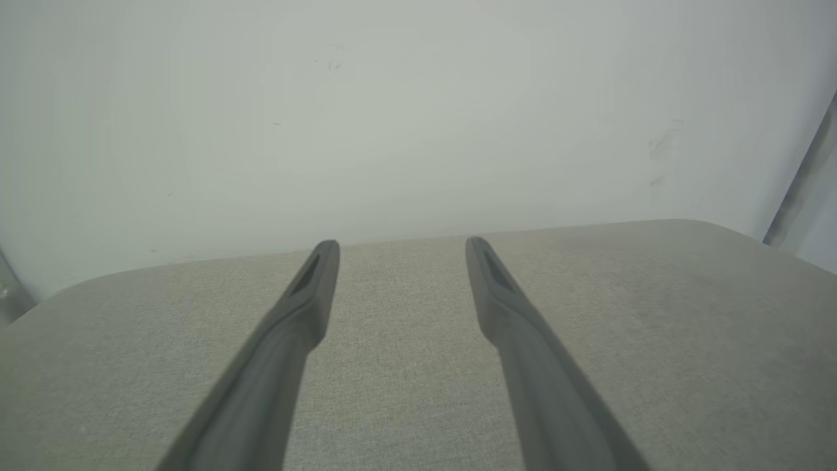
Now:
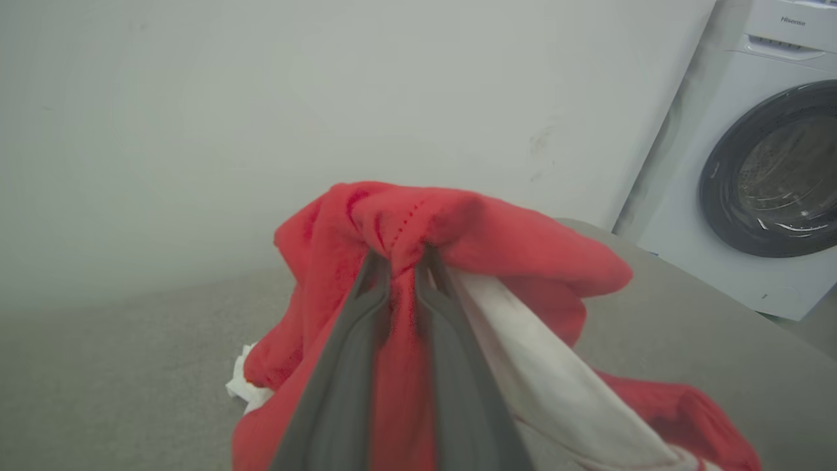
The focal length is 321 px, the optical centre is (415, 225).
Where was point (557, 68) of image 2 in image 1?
[678, 70]
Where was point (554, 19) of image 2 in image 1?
[672, 24]
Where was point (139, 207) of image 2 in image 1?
[323, 193]
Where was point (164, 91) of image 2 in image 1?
[347, 110]
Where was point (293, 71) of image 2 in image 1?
[433, 91]
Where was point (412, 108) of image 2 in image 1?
[527, 116]
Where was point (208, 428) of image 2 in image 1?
[384, 313]
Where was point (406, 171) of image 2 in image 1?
[520, 171]
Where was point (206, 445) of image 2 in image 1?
[384, 320]
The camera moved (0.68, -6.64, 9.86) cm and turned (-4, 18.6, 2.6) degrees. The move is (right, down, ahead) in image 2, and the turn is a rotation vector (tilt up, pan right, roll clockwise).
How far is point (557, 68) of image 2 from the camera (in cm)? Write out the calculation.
Same point in image 1: (678, 70)
Lens distortion: too large to triangulate
Depth by eye ≈ 66.6 cm
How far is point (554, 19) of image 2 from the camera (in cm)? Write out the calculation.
Same point in image 1: (672, 24)
Lens distortion: too large to triangulate
Depth by eye ≈ 60.9 cm
